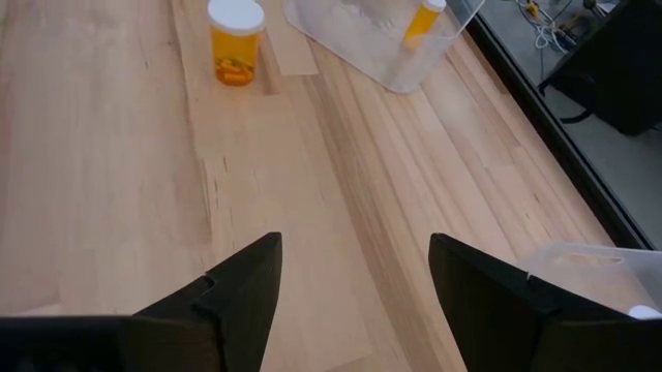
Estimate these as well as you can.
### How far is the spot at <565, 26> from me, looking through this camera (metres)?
around 2.332 m

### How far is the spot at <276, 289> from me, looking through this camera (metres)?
around 0.096 m

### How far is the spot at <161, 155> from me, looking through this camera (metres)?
around 0.266 m

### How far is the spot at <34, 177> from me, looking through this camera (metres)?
around 0.234 m

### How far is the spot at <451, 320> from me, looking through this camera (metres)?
around 0.092 m

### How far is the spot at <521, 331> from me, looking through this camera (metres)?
around 0.064 m

